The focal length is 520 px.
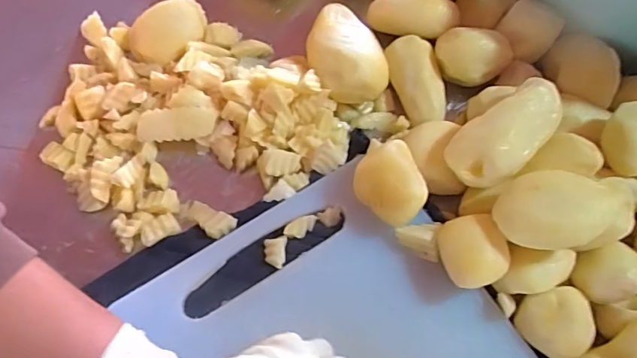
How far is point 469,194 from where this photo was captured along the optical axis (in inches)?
17.41

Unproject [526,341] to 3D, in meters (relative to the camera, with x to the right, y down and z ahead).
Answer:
(0.166, 0.129, 0.411)

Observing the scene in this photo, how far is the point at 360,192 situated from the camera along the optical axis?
16.95 inches

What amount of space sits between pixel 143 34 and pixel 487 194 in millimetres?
343

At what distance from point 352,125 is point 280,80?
83 mm

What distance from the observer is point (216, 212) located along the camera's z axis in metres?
0.436

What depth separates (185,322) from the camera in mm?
402

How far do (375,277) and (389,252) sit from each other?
0.97 inches

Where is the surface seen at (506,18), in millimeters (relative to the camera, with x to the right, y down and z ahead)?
(190, -162, 521)

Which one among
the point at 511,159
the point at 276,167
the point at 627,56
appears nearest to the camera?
the point at 511,159

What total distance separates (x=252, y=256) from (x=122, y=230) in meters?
0.110

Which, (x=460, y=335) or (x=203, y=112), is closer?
(x=460, y=335)

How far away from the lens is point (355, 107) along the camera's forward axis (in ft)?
1.623

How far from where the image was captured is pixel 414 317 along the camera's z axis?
419mm

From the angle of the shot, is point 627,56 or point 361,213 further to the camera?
point 627,56

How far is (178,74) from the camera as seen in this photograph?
1.533 ft

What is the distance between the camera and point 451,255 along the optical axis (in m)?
0.403

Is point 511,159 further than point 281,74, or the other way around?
point 281,74

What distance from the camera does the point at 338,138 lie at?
0.467 m

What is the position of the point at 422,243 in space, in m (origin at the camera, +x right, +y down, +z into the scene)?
(0.085, 0.053, 0.422)

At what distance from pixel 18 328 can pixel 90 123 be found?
22.7 centimetres

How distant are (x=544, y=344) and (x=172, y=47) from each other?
0.406 metres

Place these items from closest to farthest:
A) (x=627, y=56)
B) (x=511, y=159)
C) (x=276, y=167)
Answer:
(x=511, y=159) < (x=276, y=167) < (x=627, y=56)
